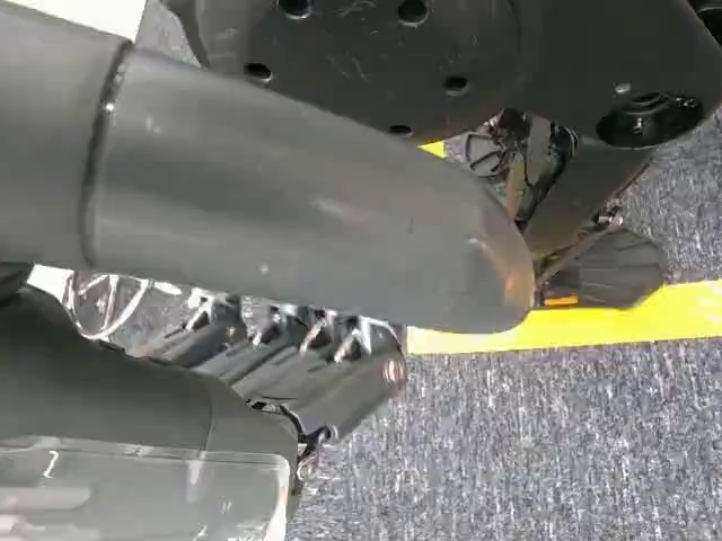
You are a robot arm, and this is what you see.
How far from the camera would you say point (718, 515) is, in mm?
approx. 442 millimetres
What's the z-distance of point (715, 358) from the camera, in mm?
approx. 477 millimetres
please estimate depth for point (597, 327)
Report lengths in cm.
approx. 54.4 centimetres
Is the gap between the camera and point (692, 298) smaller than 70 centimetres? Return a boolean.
true
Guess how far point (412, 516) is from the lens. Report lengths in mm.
approx. 586 millimetres
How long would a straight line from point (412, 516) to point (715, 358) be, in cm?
approx. 37.4 centimetres
